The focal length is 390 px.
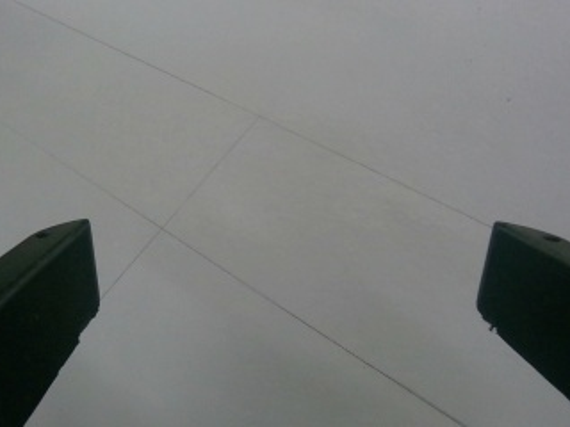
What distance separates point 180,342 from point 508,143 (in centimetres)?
21.0

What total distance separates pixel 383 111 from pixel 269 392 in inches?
6.84

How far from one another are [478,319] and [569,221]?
0.075m

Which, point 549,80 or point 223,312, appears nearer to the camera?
point 223,312

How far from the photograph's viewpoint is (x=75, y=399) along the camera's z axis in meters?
0.165

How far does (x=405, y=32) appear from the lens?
0.910ft

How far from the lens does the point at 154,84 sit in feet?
0.840

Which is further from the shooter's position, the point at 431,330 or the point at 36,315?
the point at 431,330

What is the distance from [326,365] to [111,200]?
0.146 meters

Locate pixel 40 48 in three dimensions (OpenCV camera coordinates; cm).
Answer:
(-18.5, -12.5, 27.4)

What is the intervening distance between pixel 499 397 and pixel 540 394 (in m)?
0.017

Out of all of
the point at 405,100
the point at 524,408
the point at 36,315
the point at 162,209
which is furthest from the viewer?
the point at 405,100

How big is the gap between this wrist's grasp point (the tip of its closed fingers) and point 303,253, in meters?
0.089

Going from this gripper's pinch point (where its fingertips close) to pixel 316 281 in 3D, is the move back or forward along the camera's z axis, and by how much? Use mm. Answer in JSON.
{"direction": "forward", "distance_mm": 80}

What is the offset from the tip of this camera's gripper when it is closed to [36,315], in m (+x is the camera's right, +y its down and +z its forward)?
(-0.044, 0.010, -0.047)

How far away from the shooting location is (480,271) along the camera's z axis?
19.6 cm

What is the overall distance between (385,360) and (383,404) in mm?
18

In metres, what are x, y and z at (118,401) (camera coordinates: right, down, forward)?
(-0.075, 0.084, 0.166)

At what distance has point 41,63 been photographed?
0.268m

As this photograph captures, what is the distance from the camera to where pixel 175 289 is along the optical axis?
0.623 ft

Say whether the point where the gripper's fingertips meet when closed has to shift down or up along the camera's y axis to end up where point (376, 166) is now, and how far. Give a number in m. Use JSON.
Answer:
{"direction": "up", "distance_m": 0.035}

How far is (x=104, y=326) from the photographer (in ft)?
0.593

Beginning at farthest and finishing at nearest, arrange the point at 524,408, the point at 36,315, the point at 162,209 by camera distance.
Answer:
the point at 162,209
the point at 524,408
the point at 36,315

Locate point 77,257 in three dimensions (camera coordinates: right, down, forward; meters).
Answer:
(-0.046, 0.010, 0.081)

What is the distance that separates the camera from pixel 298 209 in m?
0.212

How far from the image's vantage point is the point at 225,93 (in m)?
0.252

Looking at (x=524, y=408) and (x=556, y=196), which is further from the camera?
(x=556, y=196)
